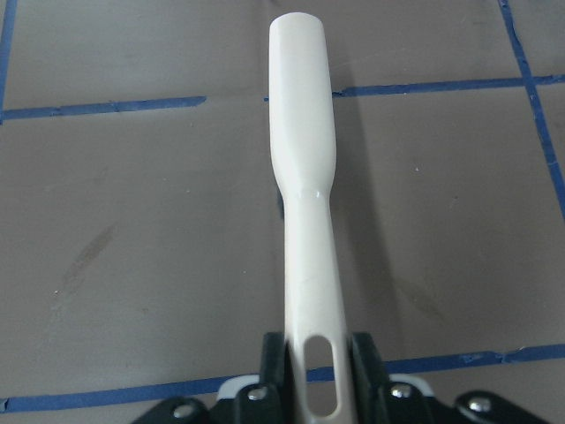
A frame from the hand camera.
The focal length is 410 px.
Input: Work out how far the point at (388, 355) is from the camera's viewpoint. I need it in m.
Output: approximately 0.309 m
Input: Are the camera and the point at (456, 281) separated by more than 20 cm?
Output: yes
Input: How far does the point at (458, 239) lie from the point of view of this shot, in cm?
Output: approximately 33.7 cm
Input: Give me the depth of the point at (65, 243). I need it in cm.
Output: approximately 32.9 cm
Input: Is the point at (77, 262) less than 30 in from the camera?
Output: yes
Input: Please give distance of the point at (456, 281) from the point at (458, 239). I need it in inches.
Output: approximately 1.4 in
